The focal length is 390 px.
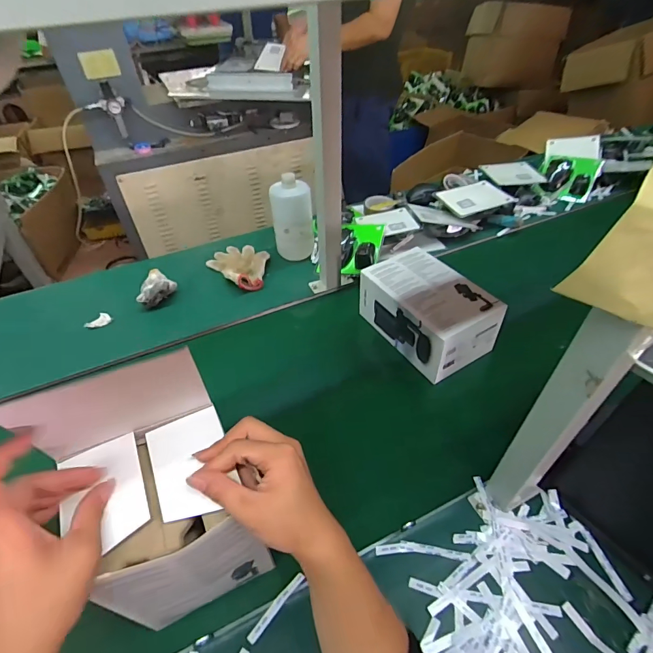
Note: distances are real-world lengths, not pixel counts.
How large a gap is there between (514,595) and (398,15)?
1.700 metres

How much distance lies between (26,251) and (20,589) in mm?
2187

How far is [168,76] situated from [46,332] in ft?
4.965

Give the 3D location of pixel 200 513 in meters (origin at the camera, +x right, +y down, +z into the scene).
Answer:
(-0.113, 0.169, 0.352)

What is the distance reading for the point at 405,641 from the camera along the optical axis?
34.4cm

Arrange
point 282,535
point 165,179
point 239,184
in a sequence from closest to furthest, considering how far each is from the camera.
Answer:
point 282,535
point 165,179
point 239,184

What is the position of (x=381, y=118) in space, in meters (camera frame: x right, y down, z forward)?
(0.226, -0.862, 1.620)

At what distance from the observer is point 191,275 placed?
3.136 feet

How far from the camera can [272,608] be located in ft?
1.538

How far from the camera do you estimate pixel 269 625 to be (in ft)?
1.496

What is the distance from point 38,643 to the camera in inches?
9.87

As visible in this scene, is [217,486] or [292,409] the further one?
[292,409]

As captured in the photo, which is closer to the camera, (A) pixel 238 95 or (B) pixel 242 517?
(B) pixel 242 517

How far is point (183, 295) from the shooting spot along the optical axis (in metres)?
0.902

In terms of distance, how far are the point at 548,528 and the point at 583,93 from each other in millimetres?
2617

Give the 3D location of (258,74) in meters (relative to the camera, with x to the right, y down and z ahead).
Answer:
(-0.287, -1.062, 1.644)

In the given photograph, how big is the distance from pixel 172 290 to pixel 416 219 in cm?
63.3

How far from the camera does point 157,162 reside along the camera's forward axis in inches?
67.58

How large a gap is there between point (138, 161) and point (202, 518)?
1747mm

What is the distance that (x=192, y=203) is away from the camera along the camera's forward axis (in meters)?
1.842

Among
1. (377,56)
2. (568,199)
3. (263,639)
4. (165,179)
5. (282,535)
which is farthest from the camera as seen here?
(165,179)

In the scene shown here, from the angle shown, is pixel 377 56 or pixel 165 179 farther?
pixel 165 179

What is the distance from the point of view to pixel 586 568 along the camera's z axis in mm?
490
